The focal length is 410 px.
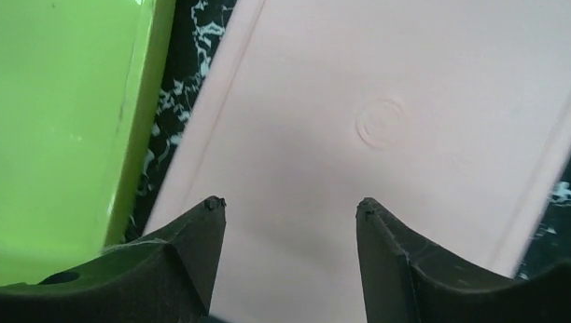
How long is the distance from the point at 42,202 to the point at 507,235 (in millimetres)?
326

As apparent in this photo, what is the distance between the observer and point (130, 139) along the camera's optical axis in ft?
0.75

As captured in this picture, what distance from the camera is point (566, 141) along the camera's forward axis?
7.68 inches

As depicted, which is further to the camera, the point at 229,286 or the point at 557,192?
the point at 557,192

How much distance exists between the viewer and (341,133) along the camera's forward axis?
20.9 cm

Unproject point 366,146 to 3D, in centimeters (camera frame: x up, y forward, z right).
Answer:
(0.8, 20.7, 4.2)

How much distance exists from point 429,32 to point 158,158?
21.1 centimetres

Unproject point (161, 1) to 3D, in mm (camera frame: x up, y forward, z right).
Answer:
(91, 232, -70)

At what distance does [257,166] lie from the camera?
216 millimetres

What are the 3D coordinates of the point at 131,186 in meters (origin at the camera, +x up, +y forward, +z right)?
(-0.015, 0.255, -0.095)

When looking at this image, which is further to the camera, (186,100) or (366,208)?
(186,100)

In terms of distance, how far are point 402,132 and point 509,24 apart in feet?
0.25

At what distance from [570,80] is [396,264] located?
0.569 feet

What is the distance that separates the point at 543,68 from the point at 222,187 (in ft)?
0.58

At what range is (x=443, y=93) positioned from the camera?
0.20 metres

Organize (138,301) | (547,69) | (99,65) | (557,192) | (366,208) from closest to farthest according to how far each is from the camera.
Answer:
(138,301) < (366,208) < (547,69) < (557,192) < (99,65)

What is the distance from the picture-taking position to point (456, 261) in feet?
0.28

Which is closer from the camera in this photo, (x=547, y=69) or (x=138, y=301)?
(x=138, y=301)

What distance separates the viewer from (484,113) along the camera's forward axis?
19.9 centimetres

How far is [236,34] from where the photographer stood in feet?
0.70

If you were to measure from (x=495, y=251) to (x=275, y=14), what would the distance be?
0.551ft

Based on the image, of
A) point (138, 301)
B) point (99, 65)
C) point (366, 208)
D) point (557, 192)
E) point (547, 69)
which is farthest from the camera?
point (99, 65)

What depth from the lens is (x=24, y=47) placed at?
31.7cm
